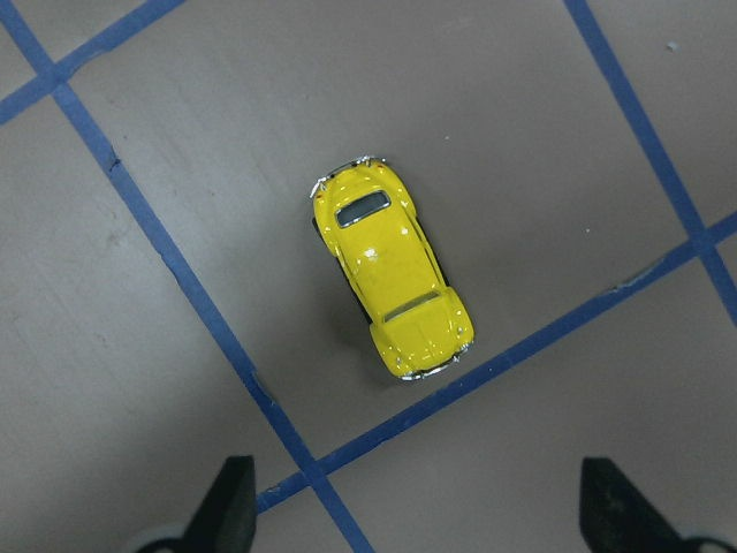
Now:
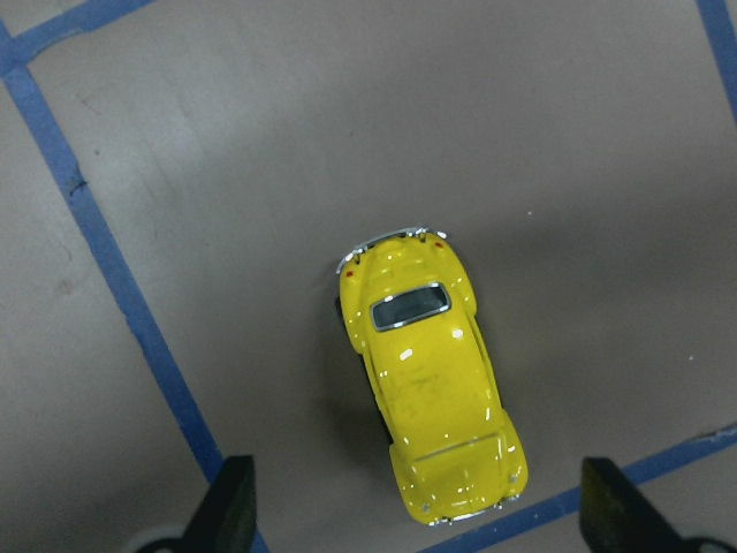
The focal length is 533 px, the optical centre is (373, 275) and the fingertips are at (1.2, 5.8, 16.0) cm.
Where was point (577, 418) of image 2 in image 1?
[510, 289]
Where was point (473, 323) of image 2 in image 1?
[412, 217]
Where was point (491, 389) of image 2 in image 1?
[429, 260]
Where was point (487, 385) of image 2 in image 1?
[425, 255]
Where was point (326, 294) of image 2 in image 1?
[306, 218]
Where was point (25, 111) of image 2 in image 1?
[70, 114]
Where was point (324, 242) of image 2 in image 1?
[299, 180]
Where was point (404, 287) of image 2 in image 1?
[357, 195]
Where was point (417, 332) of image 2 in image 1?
[369, 223]
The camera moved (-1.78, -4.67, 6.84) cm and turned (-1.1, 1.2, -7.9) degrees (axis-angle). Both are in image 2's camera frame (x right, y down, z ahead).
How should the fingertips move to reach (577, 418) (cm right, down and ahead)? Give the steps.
In image 1: (510, 289)
Lens distortion: small
Corrected for the turn = (510, 289) rotated by (1.1, -1.2, 7.9) degrees = (496, 297)
Parallax in y = 297 - 418 = -121 px
Pixels from centre = 297 - 275 = 22 px
Depth = (focal length × move down - pixels from centre × move ahead) / parallax = (533 × (-4.67) - 22 × 6.84) / (-121) = (-2489.11 - 150.48) / (-121) = -2639.59 / (-121) = 21.8 cm
Right of the camera = (x - centre x) × depth / focal length = (577 - 373) × 21.8 / 533 = 8.3 cm
Down from the camera = (y - centre y) × depth / focal length = (418 - 275) × 21.8 / 533 = 5.8 cm
From the fingertips = (right, down, depth) - fingertips = (8.3, 5.8, 21.8) - (1.2, 5.8, 16.0) = (7.1, 0.0, 5.8) cm
Between the fingers? no
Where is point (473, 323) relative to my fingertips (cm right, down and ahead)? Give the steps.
In image 1: (412, 217)
Lens distortion: small
Corrected for the turn = (412, 217) rotated by (1.1, -1.2, 7.9) degrees = (409, 212)
Parallax in y = 212 - 323 = -111 px
Pixels from centre = 212 - 275 = -63 px
Depth = (focal length × move down - pixels from centre × move ahead) / parallax = (533 × (-4.67) - (-63) × 6.84) / (-111) = (-2489.11 - (-430.92)) / (-111) = -2058.19 / (-111) = 18.5 cm
Right of the camera = (x - centre x) × depth / focal length = (473 - 373) × 18.5 / 533 = 3.5 cm
Down from the camera = (y - centre y) × depth / focal length = (323 - 275) × 18.5 / 533 = 1.7 cm
From the fingertips = (right, down, depth) - fingertips = (3.5, 1.7, 18.5) - (1.2, 5.8, 16.0) = (2.3, -4.1, 2.5) cm
Between the fingers? no
